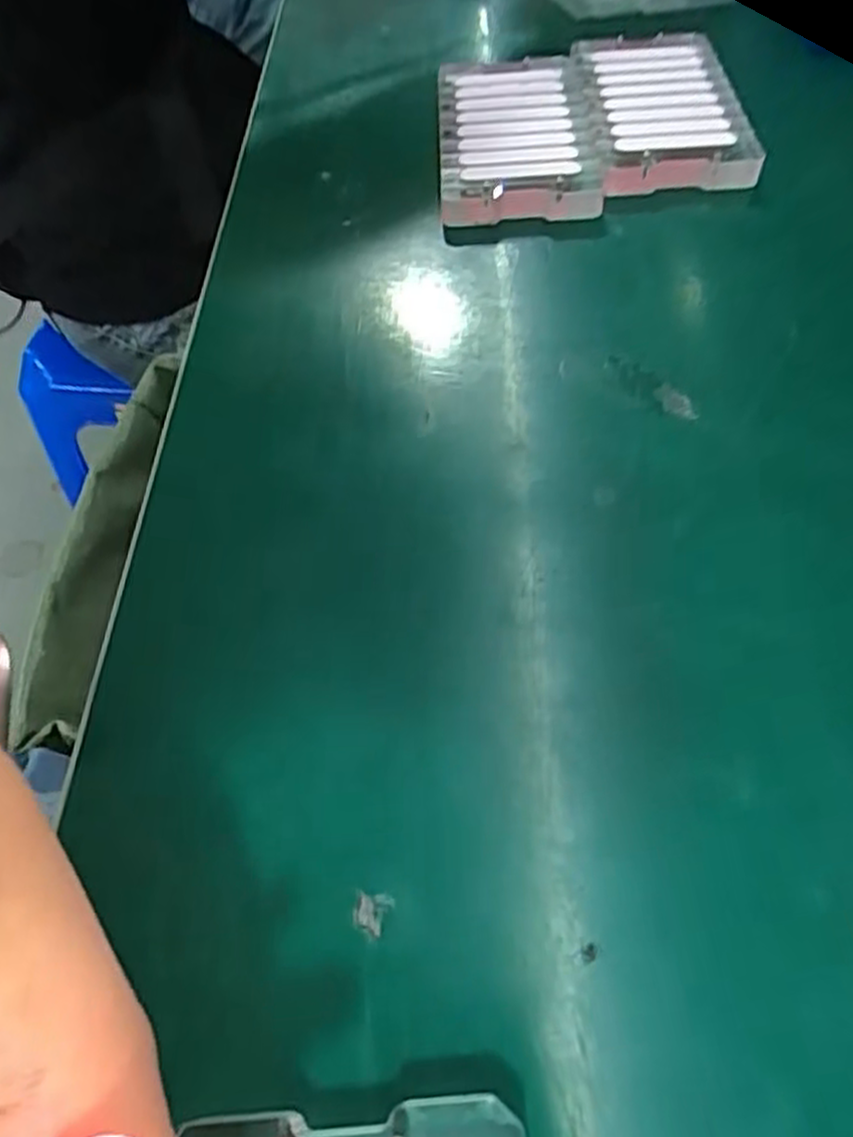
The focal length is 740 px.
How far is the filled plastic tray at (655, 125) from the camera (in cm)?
34.5
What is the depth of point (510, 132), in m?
0.328
